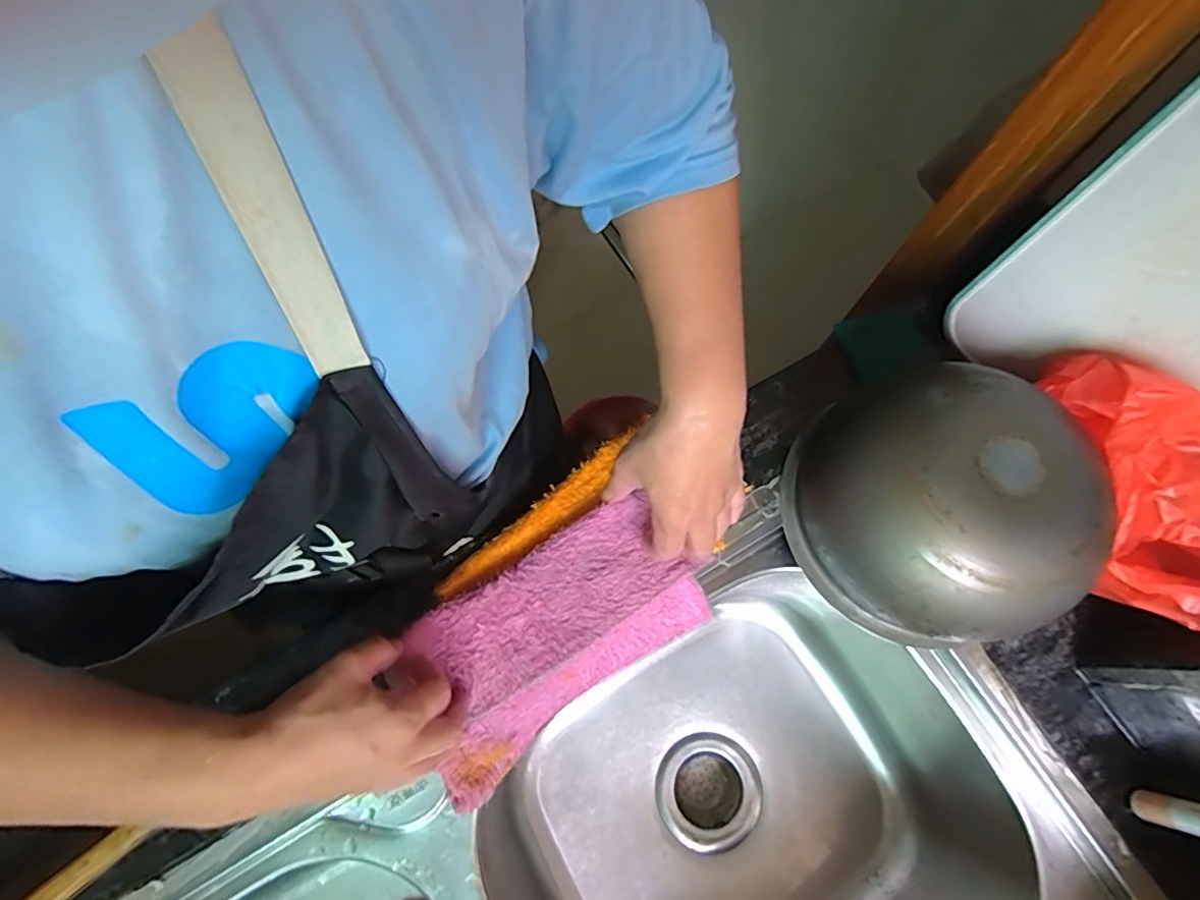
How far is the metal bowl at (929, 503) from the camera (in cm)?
44.8
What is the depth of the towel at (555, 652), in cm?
46.1
